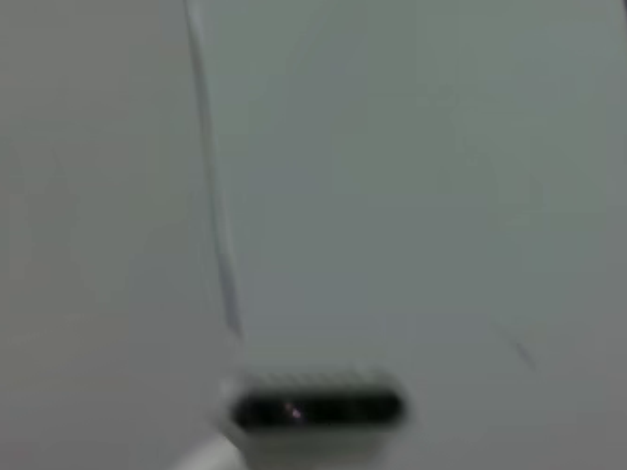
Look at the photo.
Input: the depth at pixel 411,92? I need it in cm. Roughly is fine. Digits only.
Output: 92
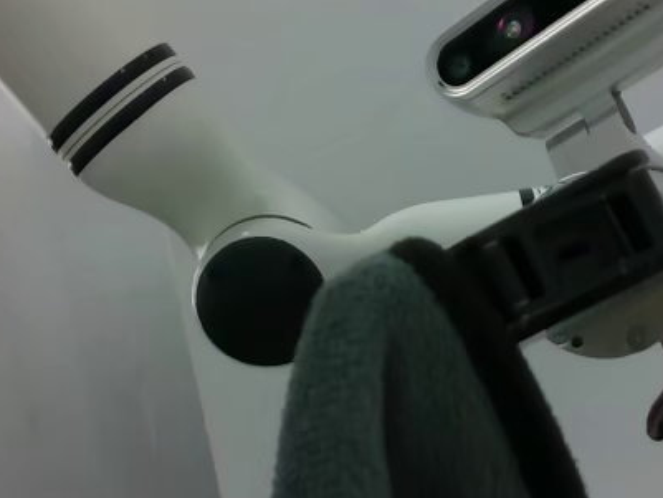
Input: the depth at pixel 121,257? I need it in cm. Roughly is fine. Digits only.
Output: 158
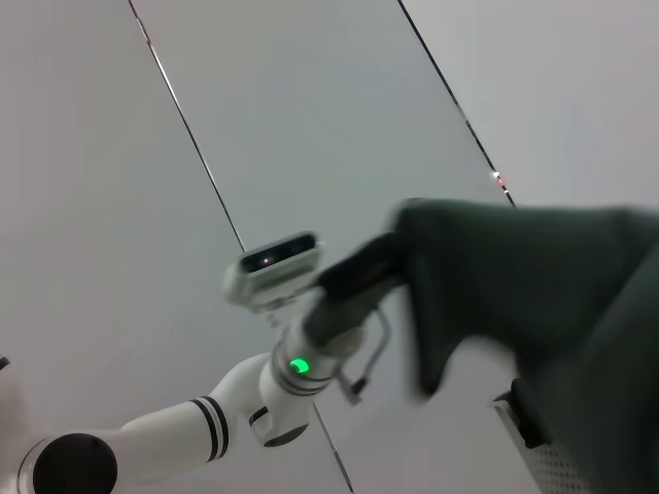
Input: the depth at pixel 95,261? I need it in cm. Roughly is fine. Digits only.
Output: 80
